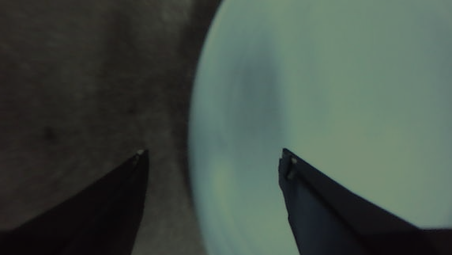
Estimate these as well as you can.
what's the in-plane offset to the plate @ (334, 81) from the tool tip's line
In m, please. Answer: Adjust 0.056 m right and 0.016 m up.
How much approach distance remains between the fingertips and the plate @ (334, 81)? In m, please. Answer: Estimated 0.045 m.
